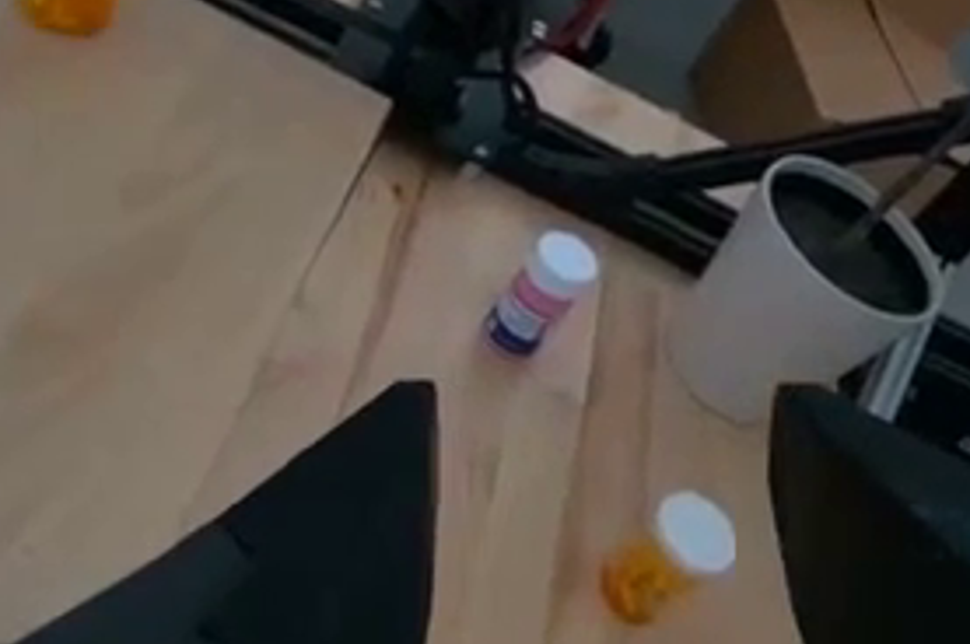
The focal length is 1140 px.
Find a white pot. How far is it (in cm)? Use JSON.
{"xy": [772, 327], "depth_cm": 68.4}
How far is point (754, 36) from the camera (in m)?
2.63
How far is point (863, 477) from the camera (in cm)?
8.5
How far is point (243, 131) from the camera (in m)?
0.49
